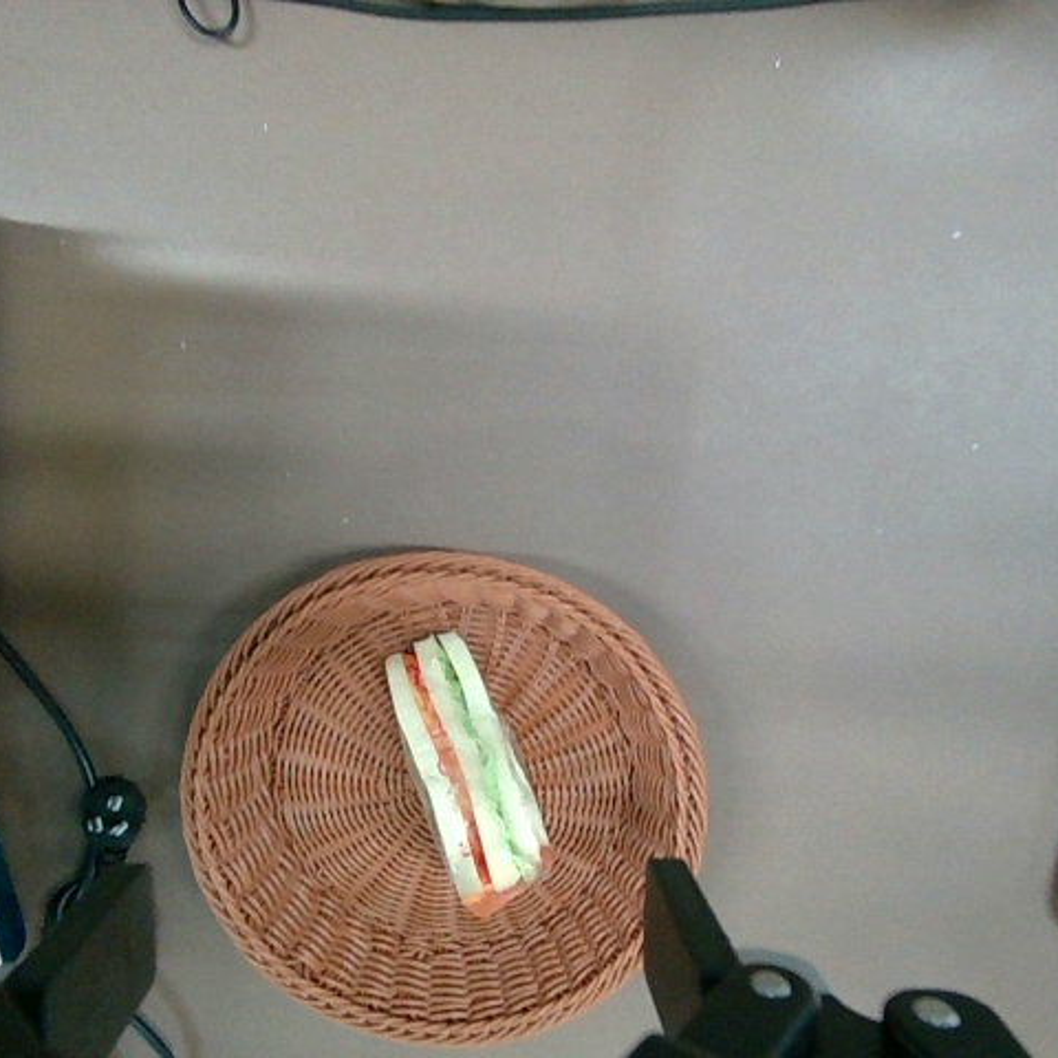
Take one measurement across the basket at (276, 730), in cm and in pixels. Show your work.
Actual size ≈ 28.5 cm
Opposite edges: (311, 1006), (569, 588)
Apparent size = √((569 - 311)² + (1006 - 588)²) = 491 px
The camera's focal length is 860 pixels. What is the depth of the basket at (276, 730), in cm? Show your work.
Depth = focal length · actual size / apparent size = 860 · 28.5 / 491 = 49.9 cm
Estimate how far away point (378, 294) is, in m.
0.489
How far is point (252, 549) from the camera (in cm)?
51.0
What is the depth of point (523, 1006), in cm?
49.7
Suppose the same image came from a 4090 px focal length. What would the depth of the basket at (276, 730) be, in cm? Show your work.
Depth = focal length · actual size / apparent size = 4090 · 28.5 / 491 = 237.4 cm
